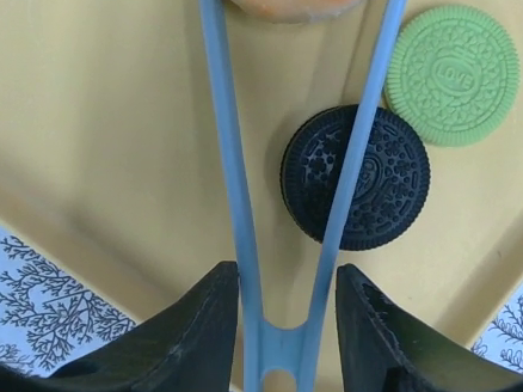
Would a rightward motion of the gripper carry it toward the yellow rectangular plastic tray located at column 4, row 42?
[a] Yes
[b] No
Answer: b
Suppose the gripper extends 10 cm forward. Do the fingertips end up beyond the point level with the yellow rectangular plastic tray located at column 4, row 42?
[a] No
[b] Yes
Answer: b
